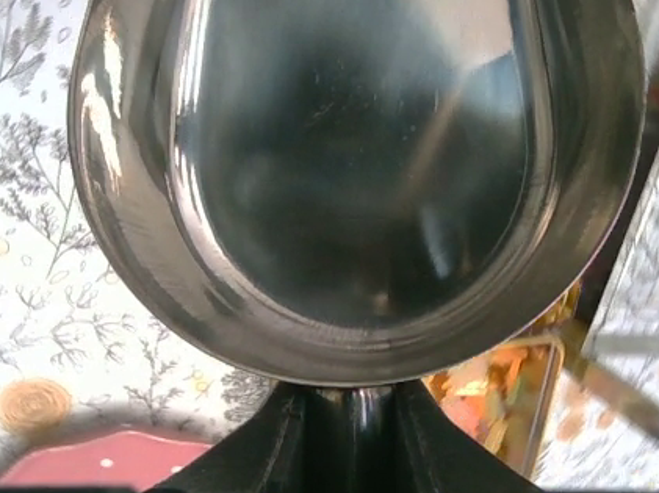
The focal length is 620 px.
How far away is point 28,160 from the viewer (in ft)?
0.991

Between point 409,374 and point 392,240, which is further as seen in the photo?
point 392,240

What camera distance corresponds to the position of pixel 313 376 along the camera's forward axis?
0.126 metres

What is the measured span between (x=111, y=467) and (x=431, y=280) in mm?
289

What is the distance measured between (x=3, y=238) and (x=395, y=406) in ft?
0.867

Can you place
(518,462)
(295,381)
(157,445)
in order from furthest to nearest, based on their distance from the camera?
(518,462) > (157,445) > (295,381)

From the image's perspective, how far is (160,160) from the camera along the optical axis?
0.161 m

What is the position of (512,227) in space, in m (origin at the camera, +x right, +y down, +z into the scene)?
(0.046, -0.005, 0.153)

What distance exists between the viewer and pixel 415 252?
0.505 ft

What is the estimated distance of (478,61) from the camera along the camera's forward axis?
160 mm

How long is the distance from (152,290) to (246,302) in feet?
0.080

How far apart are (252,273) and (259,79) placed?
0.050 meters

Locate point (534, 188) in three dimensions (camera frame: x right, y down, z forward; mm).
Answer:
(52, -14, 154)

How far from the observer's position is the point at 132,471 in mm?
369

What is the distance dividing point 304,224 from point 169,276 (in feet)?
0.121

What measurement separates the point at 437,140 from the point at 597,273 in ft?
0.843

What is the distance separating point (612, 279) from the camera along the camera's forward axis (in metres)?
0.379

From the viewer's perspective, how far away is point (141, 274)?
0.431 feet

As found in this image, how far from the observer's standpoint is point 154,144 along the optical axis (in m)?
0.161

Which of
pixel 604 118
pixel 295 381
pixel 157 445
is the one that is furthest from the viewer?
pixel 157 445

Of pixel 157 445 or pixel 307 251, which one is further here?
pixel 157 445

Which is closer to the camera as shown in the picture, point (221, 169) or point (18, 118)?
point (221, 169)

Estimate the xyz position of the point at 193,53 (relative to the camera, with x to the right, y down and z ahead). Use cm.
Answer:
(-3.4, -4.8, 16.2)
